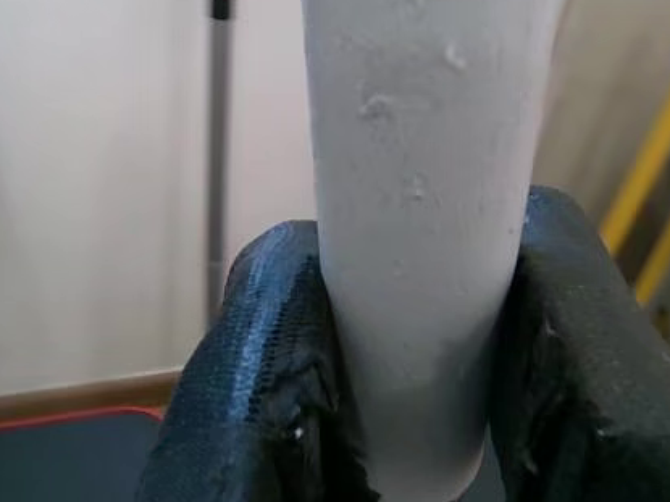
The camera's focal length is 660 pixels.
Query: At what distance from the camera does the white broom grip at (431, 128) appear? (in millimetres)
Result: 58 millimeters
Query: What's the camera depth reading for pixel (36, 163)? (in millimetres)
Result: 757 millimeters
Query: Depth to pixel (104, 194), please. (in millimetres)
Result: 809 millimeters
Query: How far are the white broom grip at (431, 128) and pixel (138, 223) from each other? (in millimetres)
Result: 837 millimeters
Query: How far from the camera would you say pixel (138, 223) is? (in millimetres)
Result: 852 millimeters
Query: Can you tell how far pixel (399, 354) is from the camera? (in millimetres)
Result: 73 millimeters
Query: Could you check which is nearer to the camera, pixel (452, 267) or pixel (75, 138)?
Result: Pixel (452, 267)
